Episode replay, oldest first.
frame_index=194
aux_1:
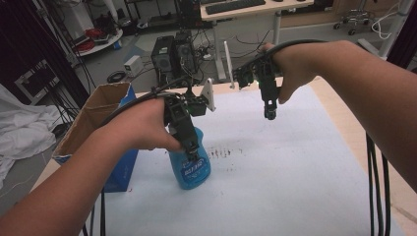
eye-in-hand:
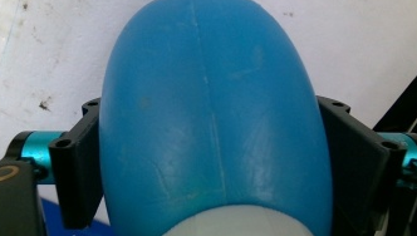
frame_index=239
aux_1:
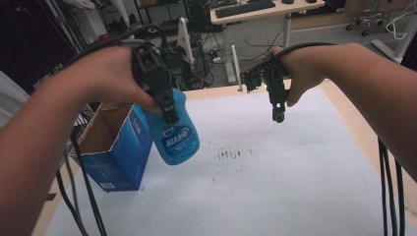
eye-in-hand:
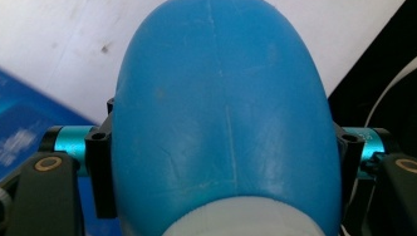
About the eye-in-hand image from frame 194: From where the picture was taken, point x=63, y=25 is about 7 inches away.
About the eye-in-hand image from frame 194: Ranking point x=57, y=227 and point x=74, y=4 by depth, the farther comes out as point x=57, y=227.
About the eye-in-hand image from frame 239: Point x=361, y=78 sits 19 inches from the camera.
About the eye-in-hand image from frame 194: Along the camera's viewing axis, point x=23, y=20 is 7 inches out.
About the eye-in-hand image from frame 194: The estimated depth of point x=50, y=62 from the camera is 8 inches.
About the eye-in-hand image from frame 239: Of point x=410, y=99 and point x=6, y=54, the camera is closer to point x=6, y=54.
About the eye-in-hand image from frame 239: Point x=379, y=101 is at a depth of 18 inches.
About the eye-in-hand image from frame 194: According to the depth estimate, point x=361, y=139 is 3 inches from the camera.
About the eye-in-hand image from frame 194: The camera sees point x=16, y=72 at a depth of 8 inches.
